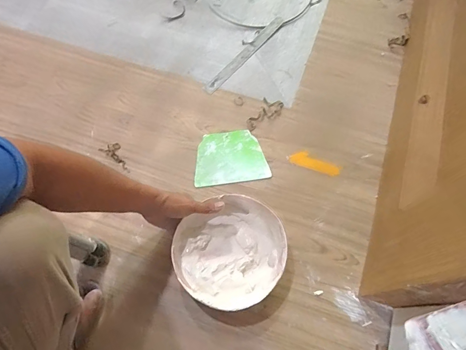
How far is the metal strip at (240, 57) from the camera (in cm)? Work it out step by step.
Edge pixels: (206, 91), (281, 17)
Actual size: about 28.4 cm
Size in the image = sqrt((281 - 206)^2 + (91 - 17)^2) = 105 px
Focal length: about 330 px
Depth = focal length * actual size / size in the image = 330 * 28.4 / 105 = 89.3 cm
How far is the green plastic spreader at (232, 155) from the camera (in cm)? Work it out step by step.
Edge pixels: (194, 174), (271, 174)
Actual size: about 17.9 cm
Size in the image = 271 - 194 = 77 px
Depth = focal length * actual size / size in the image = 330 * 17.9 / 77 = 76.7 cm
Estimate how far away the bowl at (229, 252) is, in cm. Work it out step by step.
Edge pixels: (229, 193), (229, 311)
Actual size: about 22.5 cm
Size in the image = 311 - 193 = 118 px
Depth = focal length * actual size / size in the image = 330 * 22.5 / 118 = 62.9 cm
